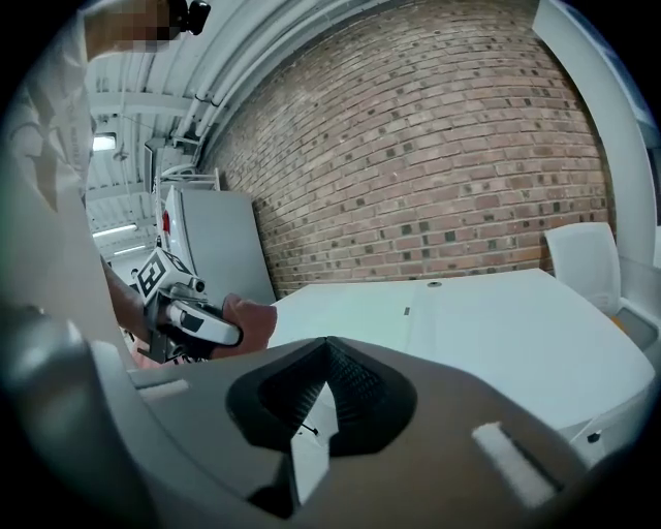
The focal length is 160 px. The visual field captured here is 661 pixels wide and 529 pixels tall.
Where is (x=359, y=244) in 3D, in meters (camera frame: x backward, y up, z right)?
(-0.782, 0.092, 0.160)

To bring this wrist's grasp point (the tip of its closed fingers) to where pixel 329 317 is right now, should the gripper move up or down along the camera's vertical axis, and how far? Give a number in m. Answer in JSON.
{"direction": "down", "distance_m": 0.144}

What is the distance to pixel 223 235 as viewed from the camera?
0.885 meters

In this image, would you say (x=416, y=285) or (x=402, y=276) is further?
(x=402, y=276)

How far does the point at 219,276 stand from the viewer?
83.5 cm

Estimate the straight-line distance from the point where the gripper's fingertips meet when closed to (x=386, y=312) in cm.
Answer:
42.8

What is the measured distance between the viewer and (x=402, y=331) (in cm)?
36.2

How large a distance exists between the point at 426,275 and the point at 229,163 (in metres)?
1.902

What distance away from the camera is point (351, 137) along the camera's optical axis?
0.654 meters

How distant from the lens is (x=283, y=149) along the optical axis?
2.903 ft

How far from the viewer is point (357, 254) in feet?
2.630

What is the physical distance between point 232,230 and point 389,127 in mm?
1086

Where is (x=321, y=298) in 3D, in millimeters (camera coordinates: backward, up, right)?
(-738, -174, -34)

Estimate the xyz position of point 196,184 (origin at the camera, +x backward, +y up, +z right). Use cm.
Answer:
(-116.0, 76.7, -130.1)

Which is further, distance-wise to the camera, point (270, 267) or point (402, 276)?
point (270, 267)

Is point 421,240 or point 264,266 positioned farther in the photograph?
point 264,266

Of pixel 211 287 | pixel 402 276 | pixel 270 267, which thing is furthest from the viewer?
pixel 270 267

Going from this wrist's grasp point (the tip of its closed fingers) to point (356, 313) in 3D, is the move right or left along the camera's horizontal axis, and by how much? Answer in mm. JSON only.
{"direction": "right", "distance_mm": 104}

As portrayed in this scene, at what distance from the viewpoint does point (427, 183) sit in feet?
1.794

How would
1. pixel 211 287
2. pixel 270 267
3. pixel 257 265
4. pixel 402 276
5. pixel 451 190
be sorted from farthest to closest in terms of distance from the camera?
pixel 270 267
pixel 257 265
pixel 211 287
pixel 402 276
pixel 451 190

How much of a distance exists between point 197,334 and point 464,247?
0.833 m

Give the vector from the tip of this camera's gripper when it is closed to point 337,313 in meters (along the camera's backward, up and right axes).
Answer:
(-0.443, -0.135, 0.038)

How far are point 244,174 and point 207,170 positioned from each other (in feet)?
3.715

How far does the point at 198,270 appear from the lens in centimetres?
73.2

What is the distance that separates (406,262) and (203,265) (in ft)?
3.580

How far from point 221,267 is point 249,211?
47.3 centimetres

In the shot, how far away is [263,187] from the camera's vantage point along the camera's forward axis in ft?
3.487
